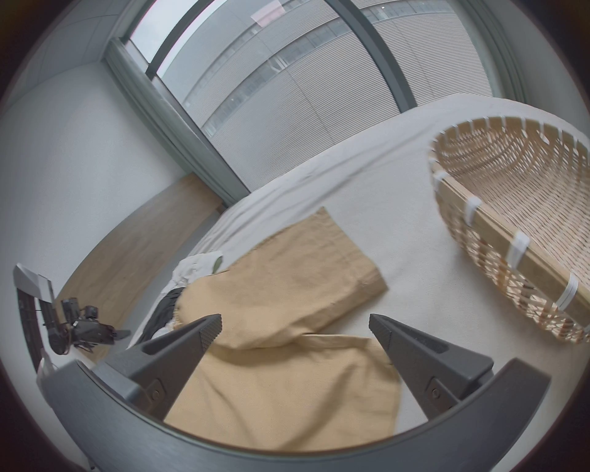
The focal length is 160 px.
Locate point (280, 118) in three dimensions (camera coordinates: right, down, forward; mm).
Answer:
(-100, -820, 946)

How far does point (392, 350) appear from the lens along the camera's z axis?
0.06m

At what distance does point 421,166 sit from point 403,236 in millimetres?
182

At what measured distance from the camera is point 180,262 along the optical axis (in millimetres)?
567

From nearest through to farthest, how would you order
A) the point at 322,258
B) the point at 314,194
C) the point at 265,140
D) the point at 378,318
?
the point at 378,318 < the point at 322,258 < the point at 314,194 < the point at 265,140

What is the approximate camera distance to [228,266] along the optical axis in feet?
1.41

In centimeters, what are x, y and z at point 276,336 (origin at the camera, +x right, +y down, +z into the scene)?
(-1.9, 10.2, 14.5)

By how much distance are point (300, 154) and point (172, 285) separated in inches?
43.48

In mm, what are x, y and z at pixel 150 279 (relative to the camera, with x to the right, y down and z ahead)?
(-849, 251, 718)

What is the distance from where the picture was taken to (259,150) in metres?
1.12

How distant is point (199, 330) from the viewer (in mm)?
65

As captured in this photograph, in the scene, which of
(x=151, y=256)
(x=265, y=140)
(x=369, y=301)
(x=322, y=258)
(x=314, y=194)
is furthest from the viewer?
(x=265, y=140)

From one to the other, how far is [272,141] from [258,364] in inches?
49.20

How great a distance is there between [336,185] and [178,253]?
1105mm

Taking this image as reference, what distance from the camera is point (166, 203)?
3.088 feet

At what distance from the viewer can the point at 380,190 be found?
0.863ft

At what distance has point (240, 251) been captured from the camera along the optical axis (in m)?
0.46

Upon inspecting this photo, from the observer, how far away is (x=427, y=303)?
0.10m

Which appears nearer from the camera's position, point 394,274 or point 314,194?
point 394,274

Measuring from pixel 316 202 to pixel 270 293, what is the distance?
0.803ft

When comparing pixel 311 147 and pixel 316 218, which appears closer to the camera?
pixel 316 218

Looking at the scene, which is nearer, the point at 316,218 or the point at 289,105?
the point at 316,218

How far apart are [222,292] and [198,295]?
62 millimetres
